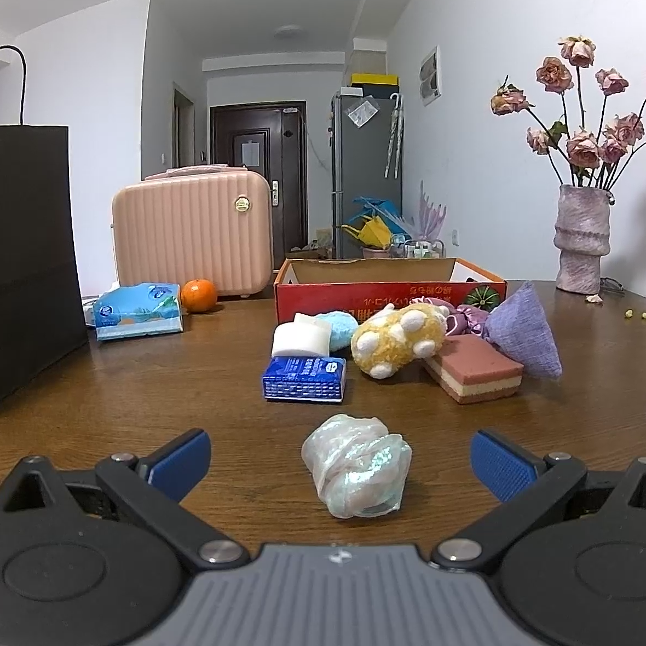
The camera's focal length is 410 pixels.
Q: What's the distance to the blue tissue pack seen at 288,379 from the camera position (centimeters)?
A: 37.4 centimeters
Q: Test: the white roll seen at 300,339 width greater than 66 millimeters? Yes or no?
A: No
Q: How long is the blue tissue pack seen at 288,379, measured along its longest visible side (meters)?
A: 0.078 meters
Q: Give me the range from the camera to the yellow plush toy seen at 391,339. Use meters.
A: 0.403 meters
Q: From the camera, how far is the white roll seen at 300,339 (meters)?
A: 0.414 meters
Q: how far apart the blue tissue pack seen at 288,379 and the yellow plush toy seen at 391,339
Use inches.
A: 4.3 inches
